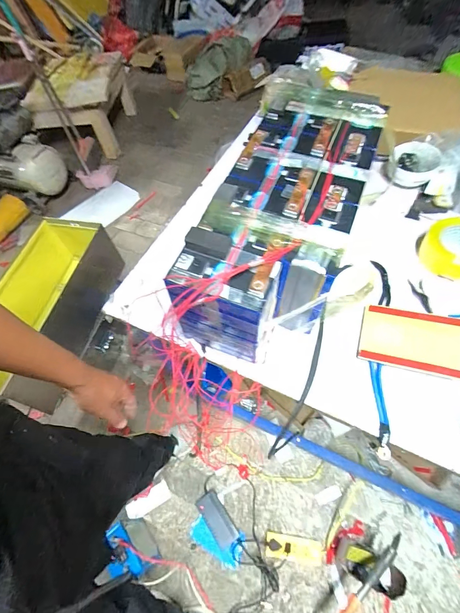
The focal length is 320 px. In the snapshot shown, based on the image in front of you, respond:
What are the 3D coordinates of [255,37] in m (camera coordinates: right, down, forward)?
(0.163, -1.725, 2.056)

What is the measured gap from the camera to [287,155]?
1.942 feet

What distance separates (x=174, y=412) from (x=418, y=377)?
3.074 feet

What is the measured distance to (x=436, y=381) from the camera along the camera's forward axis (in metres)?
0.55

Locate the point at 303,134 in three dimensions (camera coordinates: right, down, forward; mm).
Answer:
(140, -329, 614)

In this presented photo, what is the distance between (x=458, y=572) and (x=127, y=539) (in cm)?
100.1

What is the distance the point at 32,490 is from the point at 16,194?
7.095 feet

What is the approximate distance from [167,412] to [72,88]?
6.854ft

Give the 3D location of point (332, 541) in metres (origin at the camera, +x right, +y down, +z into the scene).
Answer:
(0.331, 0.756, 1.033)

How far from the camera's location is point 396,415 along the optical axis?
0.53 meters

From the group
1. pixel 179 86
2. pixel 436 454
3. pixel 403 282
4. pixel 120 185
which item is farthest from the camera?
pixel 179 86

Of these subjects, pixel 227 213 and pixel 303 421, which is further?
pixel 303 421

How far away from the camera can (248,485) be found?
114.0cm

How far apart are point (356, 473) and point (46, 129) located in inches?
90.49

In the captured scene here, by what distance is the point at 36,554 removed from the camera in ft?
0.94

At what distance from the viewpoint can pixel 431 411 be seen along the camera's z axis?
0.53m

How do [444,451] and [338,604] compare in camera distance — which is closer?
[444,451]

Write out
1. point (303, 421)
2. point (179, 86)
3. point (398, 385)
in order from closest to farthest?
point (398, 385)
point (303, 421)
point (179, 86)

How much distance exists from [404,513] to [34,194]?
2.33 metres

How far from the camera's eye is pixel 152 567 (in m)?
1.03

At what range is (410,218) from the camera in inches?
29.37

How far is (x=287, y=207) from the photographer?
52.1cm

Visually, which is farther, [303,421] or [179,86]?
[179,86]
